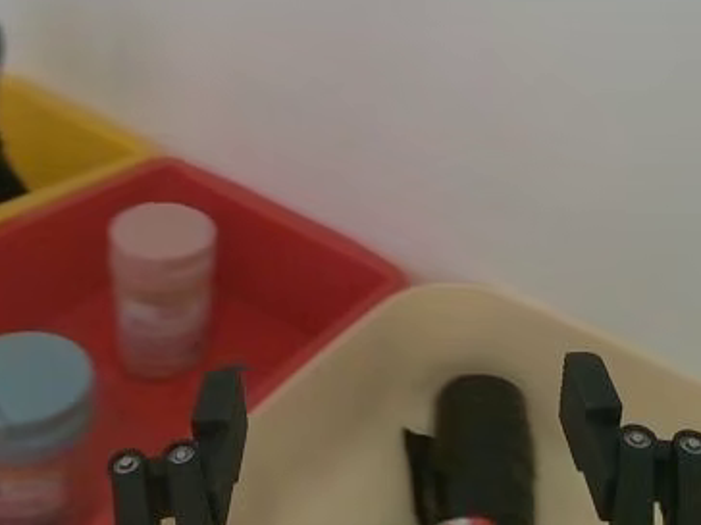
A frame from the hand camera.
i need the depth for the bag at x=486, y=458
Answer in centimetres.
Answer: The bag at x=486, y=458 sits 33.2 cm from the camera.
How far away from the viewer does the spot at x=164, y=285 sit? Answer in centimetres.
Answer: Looking through the camera, the spot at x=164, y=285 is about 35.9 cm away.
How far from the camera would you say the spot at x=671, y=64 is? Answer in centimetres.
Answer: The camera's distance to the spot at x=671, y=64 comes out to 29.3 cm.
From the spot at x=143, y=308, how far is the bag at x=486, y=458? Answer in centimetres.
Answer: Straight-line distance, the spot at x=143, y=308 to the bag at x=486, y=458: 17.4 cm.
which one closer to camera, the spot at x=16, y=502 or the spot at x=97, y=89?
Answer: Checking the spot at x=16, y=502 against the spot at x=97, y=89, the one with less depth is the spot at x=16, y=502.
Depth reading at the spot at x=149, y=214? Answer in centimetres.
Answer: From where the picture was taken, the spot at x=149, y=214 is about 37.6 cm away.
